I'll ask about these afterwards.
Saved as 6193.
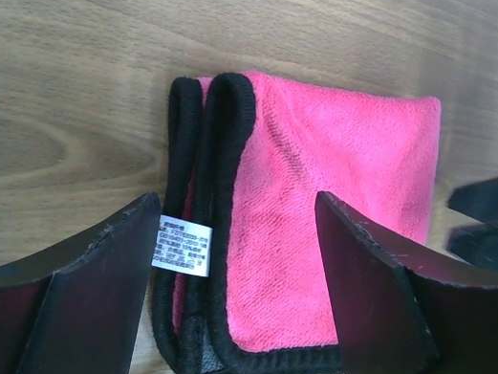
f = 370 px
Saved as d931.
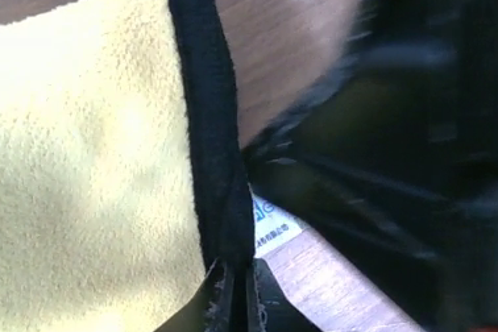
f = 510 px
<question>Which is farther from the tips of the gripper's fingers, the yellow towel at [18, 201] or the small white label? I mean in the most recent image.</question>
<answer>yellow towel</answer>
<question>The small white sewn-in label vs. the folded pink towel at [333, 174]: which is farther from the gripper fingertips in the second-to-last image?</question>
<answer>folded pink towel</answer>
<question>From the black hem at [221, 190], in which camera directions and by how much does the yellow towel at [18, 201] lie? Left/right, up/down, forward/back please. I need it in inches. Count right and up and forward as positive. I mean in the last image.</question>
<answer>(-2.3, -0.1, -0.1)</answer>
